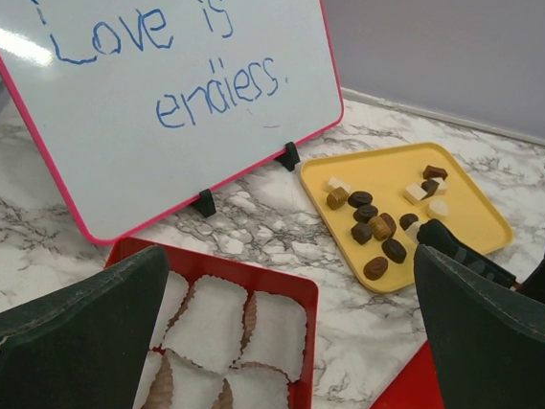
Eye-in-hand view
I want the one farther from the camera, the yellow tray at (x=378, y=173) or the red box at (x=215, y=264).
A. the yellow tray
B. the red box
A. the yellow tray

What's the spatial distance between the red box at (x=215, y=264) and the yellow tray at (x=378, y=173)?
A. 64 centimeters
B. 33 centimeters
B. 33 centimeters

Guess how far the surface at (x=270, y=210) is from the lens.
A. 54 centimeters
B. 112 centimeters
C. 26 centimeters
D. 233 centimeters
A. 54 centimeters

Distance of the surface at (x=269, y=179) from the lens?
A. 32 centimeters
B. 190 centimeters
C. 104 centimeters
D. 57 centimeters
D. 57 centimeters

Distance of the surface at (x=451, y=399) from the lens?
A. 7 centimeters
B. 11 centimeters
B. 11 centimeters

The surface at (x=435, y=71) and the surface at (x=127, y=81): which one is nearer to the camera?
A. the surface at (x=435, y=71)
B. the surface at (x=127, y=81)
B. the surface at (x=127, y=81)

how far away is the surface at (x=435, y=71) from the surface at (x=127, y=81)
A. 56 centimeters
B. 94 centimeters
A. 56 centimeters

